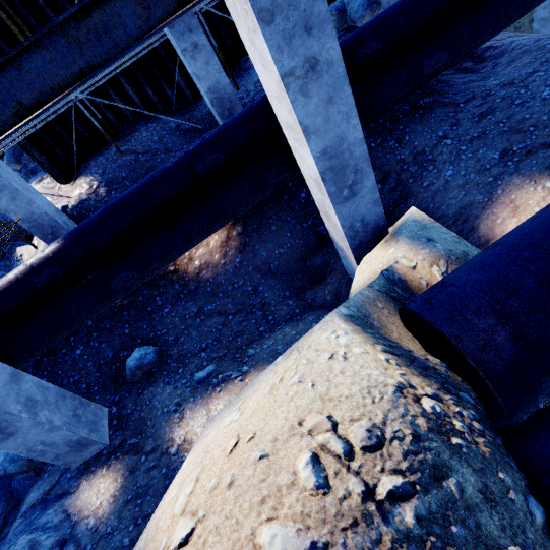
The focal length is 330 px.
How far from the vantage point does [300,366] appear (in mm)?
1604

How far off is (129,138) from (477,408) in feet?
35.8

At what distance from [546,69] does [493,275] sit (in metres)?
5.95

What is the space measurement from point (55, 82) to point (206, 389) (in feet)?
14.2

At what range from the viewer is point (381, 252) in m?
4.13

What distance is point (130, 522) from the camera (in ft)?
13.5

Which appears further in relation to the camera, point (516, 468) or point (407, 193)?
point (407, 193)

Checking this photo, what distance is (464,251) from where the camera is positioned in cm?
390

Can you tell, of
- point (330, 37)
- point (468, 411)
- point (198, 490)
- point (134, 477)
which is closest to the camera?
point (198, 490)

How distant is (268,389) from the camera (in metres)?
1.64

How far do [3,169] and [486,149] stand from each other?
9.17m

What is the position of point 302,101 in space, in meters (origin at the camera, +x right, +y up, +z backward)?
(0.25, 1.63, -3.01)

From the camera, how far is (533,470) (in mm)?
1953

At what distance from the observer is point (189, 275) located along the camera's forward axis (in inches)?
294

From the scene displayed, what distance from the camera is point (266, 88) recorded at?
3.31m

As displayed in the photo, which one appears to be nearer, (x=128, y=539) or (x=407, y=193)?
(x=128, y=539)

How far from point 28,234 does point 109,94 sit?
5744mm

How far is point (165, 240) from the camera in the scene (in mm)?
5494

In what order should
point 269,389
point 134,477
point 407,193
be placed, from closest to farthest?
1. point 269,389
2. point 134,477
3. point 407,193

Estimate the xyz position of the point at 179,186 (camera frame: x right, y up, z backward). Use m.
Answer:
(-1.59, 1.47, -5.35)

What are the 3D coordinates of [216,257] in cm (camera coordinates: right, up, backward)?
(-134, 40, -736)

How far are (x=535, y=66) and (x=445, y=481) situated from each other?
7.57m

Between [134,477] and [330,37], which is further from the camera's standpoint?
[134,477]
